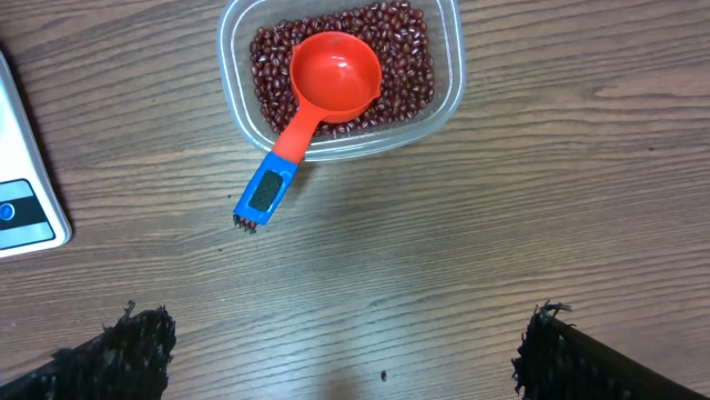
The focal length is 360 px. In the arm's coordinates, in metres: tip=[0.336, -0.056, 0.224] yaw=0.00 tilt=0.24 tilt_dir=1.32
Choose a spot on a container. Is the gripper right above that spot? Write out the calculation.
Container: pixel (405, 131)
Going straight down, the gripper lands at: (337, 187)
Error right in the image ≈ 0.046 m
Error up in the image ≈ 0.050 m
Image right, in the arm's axes = (cos(yaw), sin(yaw)) = (cos(0.00), sin(0.00)) = (1.000, 0.000)
Image up, in the arm's axes = (-sin(yaw), cos(yaw)) = (0.000, 1.000)
Move = error right · image right + error up · image up = 0.046 · (1.000, 0.000) + 0.050 · (0.000, 1.000) = (0.046, 0.050) m
Target = tip + move = (0.336, -0.056) + (0.046, 0.050) = (0.382, -0.006) m
Distance to move = √(0.046² + 0.050²) = 0.068 m
Lined up (within 0.02 m)? 0.068 ≥ 0.02, so no
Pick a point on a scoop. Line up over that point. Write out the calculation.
Scoop: pixel (334, 70)
Going straight down, the gripper lands at: (337, 187)
Error right in the image ≈ -0.002 m
Error up in the image ≈ 0.095 m
Image right, in the arm's axes = (cos(yaw), sin(yaw)) = (cos(0.00), sin(0.00)) = (1.000, 0.000)
Image up, in the arm's axes = (-sin(yaw), cos(yaw)) = (0.000, 1.000)
Move = error right · image right + error up · image up = -0.002 · (1.000, 0.000) + 0.095 · (0.000, 1.000) = (-0.002, 0.095) m
Target = tip + move = (0.336, -0.056) + (-0.002, 0.095) = (0.334, 0.039) m
Distance to move = √((-0.002)² + 0.095²) = 0.095 m
Lined up to begin with (within 0.02 m)? 0.095 ≥ 0.02, so no
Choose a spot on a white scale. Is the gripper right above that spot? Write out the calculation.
White scale: pixel (36, 229)
Going straight down, the gripper lands at: (337, 187)
Error right in the image ≈ -0.255 m
Error up in the image ≈ -0.031 m
Image right, in the arm's axes = (cos(yaw), sin(yaw)) = (cos(0.00), sin(0.00)) = (1.000, 0.000)
Image up, in the arm's axes = (-sin(yaw), cos(yaw)) = (0.000, 1.000)
Move = error right · image right + error up · image up = -0.255 · (1.000, 0.000) + (-0.031) · (0.000, 1.000) = (-0.255, -0.031) m
Target = tip + move = (0.336, -0.056) + (-0.255, -0.031) = (0.081, -0.087) m
Distance to move = √((-0.255)² + (-0.031)²) = 0.257 m
Lined up (within 0.02 m)? 0.257 ≥ 0.02, so no
